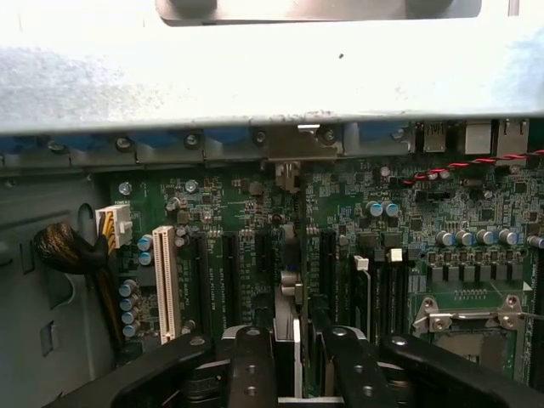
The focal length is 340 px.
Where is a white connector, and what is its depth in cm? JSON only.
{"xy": [121, 210], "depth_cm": 19.8}
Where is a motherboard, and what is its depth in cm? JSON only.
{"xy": [427, 257], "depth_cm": 21.7}
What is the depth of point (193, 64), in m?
0.06
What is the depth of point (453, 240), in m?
0.21
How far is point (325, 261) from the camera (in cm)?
21.3
